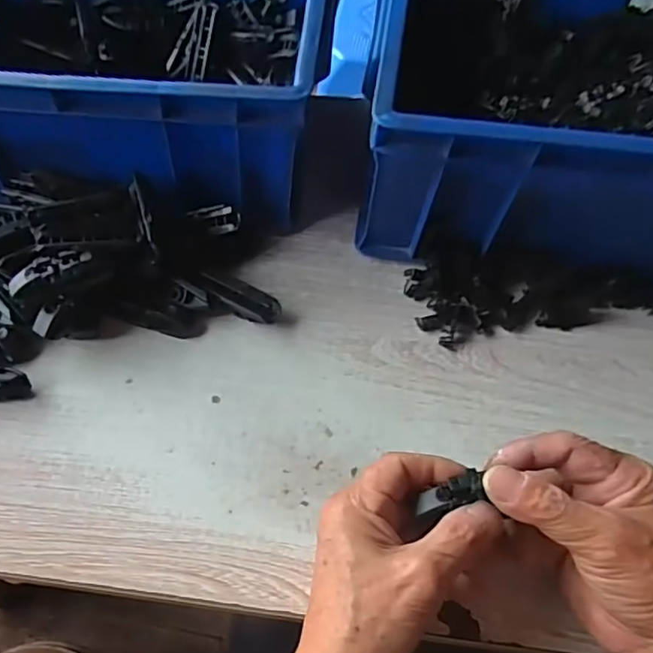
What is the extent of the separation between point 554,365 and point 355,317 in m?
0.144

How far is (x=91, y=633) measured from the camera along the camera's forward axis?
3.071 ft

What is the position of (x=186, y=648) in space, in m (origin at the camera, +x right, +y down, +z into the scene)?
(-0.247, 0.579, 0.944)

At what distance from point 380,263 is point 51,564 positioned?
32.7 centimetres

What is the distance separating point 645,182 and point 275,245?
0.247m

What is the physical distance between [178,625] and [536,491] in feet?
2.897

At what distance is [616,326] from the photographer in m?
0.468

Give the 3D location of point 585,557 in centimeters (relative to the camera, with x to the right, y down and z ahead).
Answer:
(12.5, 11.5, 29.3)

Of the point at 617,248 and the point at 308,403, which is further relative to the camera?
the point at 617,248

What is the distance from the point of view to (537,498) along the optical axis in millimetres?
297

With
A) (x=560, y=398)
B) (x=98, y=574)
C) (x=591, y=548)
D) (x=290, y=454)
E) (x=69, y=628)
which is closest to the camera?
(x=591, y=548)

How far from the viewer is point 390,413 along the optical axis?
41.4 cm

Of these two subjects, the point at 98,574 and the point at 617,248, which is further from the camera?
the point at 617,248

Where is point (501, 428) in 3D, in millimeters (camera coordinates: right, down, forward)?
(116, 72, 412)

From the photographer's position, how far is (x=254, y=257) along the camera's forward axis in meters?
0.481

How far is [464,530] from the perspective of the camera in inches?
11.70

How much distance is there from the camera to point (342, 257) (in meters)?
0.485

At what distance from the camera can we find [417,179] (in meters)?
0.420

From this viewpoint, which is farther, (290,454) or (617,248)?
(617,248)

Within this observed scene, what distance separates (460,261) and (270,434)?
18.9cm

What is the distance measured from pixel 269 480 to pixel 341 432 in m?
0.061

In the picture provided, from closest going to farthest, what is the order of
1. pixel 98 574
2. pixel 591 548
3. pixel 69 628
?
pixel 591 548 → pixel 98 574 → pixel 69 628

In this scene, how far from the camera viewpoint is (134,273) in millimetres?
421
